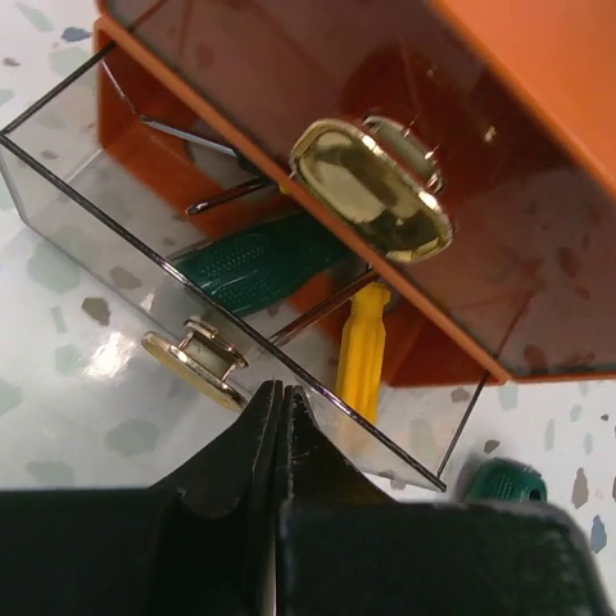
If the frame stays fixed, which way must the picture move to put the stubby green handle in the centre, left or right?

Left.

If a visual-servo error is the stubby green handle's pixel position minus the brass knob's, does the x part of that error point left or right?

Right.

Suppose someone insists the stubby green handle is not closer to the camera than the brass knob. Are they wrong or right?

Right.

